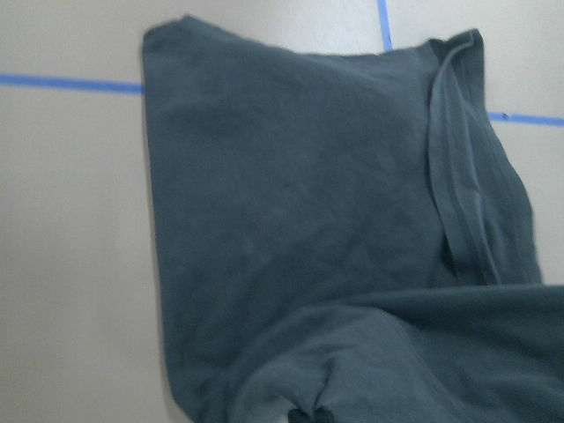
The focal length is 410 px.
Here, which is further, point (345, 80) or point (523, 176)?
point (523, 176)

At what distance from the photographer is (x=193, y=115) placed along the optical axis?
0.36 meters

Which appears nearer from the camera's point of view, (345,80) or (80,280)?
(80,280)

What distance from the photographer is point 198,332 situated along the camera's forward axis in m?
0.31

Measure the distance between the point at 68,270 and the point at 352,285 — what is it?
225 millimetres

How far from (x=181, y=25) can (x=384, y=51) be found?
0.20 meters

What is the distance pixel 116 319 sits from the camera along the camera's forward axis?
31.0 centimetres

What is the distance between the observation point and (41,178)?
330mm

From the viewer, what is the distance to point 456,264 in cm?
36.6

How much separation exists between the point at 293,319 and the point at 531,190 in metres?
0.28

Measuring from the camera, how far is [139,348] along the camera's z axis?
307 mm

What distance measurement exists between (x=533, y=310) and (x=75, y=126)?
0.41m

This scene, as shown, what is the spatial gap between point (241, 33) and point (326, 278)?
9.85 inches

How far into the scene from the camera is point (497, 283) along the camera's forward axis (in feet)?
1.19

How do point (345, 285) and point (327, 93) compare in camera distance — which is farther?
point (327, 93)

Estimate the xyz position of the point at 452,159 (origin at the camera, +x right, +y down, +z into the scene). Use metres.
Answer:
(0.161, -0.051, 0.389)

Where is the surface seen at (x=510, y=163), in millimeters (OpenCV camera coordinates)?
(236, -52, 423)

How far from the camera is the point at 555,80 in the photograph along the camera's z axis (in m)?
0.47

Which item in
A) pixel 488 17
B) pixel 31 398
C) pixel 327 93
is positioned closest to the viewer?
pixel 31 398

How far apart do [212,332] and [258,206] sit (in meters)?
0.11

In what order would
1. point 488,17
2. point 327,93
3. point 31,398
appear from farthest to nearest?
point 488,17, point 327,93, point 31,398

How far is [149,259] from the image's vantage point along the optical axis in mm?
328

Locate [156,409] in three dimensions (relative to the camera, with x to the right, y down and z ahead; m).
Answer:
(-0.092, 0.142, 0.298)
